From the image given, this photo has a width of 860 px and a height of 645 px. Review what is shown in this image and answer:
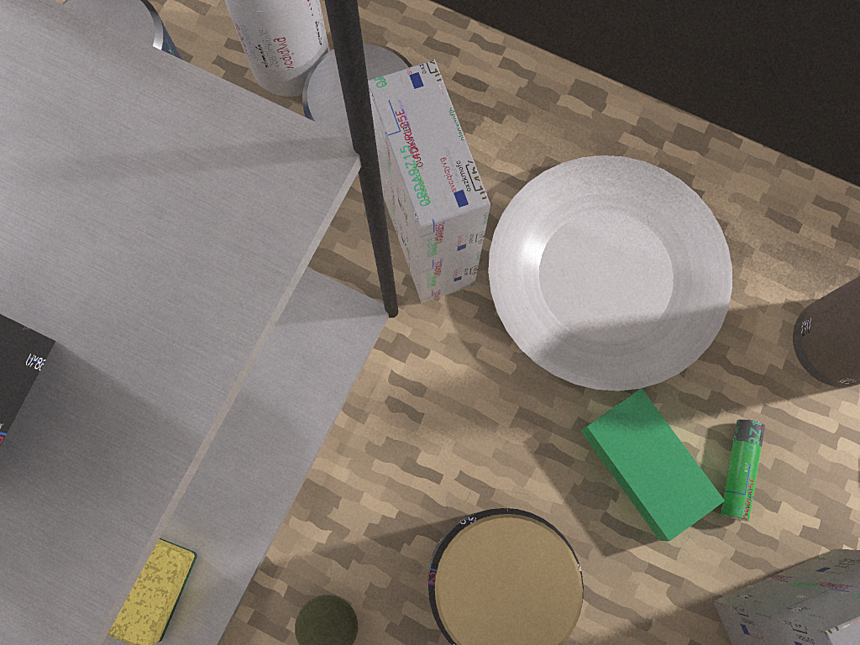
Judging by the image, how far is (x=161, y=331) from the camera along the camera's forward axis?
34.1 centimetres

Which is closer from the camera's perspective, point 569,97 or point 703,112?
point 569,97

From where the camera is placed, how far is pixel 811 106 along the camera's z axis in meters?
0.905

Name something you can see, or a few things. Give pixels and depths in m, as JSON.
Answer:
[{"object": "plate", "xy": [610, 273], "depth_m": 0.643}, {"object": "jar", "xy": [505, 581], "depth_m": 0.492}]

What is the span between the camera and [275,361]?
620 millimetres

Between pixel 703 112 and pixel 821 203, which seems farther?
pixel 703 112

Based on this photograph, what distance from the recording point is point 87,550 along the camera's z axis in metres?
0.324

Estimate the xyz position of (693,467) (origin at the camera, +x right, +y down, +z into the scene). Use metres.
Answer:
(0.171, 0.094, 0.592)

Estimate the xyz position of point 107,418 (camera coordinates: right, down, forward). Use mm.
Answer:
(-119, 35, 334)

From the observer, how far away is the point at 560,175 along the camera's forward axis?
0.644 m

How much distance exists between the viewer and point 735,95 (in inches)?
37.27

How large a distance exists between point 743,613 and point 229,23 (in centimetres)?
54.3

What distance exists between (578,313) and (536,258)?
49 millimetres

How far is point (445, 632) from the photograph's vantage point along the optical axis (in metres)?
0.503

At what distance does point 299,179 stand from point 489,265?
0.289 metres

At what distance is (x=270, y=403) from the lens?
2.015 ft

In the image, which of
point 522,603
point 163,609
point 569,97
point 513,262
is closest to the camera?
point 522,603

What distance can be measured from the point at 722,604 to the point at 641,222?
26.3cm
